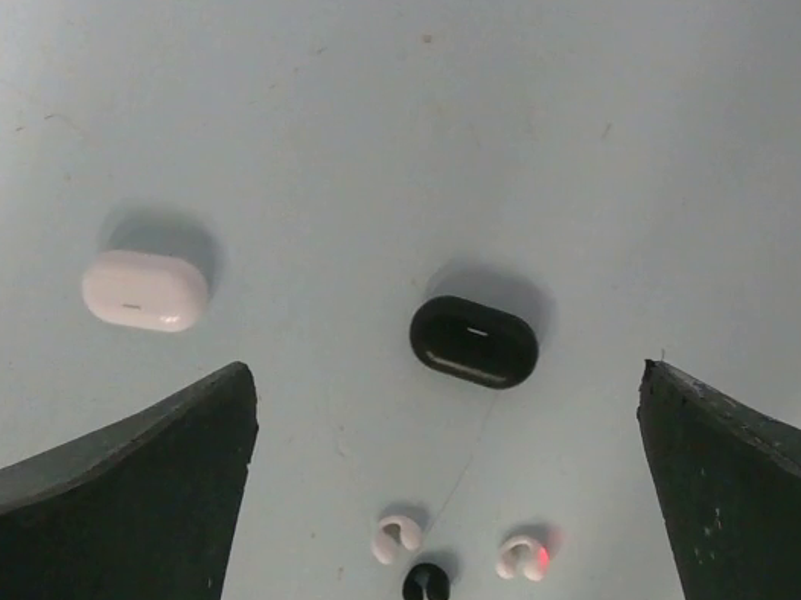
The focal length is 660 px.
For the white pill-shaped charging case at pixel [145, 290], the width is 4.0 cm.
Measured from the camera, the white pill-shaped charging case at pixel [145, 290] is 35.3 cm away.
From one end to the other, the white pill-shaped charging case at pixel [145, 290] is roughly 6.6 cm.
